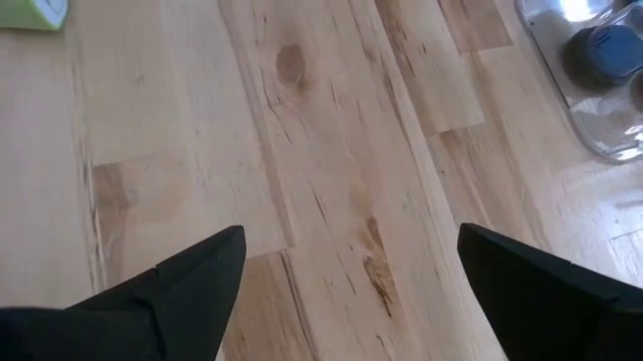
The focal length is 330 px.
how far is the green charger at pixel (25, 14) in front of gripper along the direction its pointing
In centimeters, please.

8.1 centimeters.

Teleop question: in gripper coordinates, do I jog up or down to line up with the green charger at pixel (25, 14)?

Up.

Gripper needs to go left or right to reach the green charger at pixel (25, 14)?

Left.

